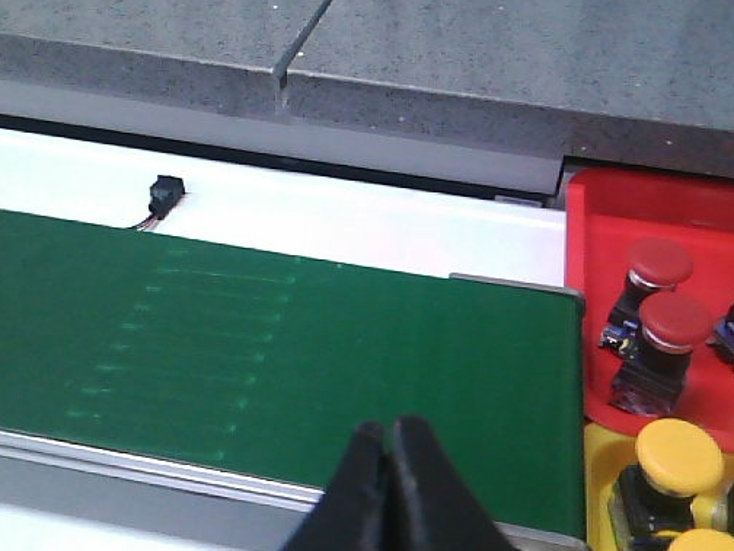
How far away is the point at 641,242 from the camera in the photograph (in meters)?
0.43

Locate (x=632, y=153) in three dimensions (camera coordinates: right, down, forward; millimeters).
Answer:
(195, -89, 524)

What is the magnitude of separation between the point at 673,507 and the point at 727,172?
0.939 feet

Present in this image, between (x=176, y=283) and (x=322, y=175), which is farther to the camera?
(x=322, y=175)

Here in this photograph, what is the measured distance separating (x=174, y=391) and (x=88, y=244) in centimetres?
13.0

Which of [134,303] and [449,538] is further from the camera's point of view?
[134,303]

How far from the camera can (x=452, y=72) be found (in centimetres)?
54.8

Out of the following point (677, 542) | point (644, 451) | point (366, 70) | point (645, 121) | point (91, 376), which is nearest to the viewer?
point (677, 542)

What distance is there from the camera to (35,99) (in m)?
0.63

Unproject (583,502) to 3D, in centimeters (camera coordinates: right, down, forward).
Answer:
(9.6, 10.0, 31.6)

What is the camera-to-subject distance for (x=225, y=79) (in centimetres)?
55.9

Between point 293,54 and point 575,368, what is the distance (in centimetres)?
34.1

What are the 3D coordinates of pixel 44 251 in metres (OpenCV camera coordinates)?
(-0.189, -0.014, 0.430)

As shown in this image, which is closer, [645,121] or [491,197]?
[645,121]

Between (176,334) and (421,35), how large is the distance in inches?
13.57

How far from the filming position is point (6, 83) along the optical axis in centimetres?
62.4

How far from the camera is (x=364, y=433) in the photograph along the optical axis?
0.347 feet

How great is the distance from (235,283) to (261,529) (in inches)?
5.28

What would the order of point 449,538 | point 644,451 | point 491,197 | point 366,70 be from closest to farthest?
point 449,538 < point 644,451 < point 366,70 < point 491,197

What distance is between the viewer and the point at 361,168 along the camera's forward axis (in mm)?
607

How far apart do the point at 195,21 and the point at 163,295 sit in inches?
11.83

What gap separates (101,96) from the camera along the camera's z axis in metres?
0.61

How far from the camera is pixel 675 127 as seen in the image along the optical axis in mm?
503
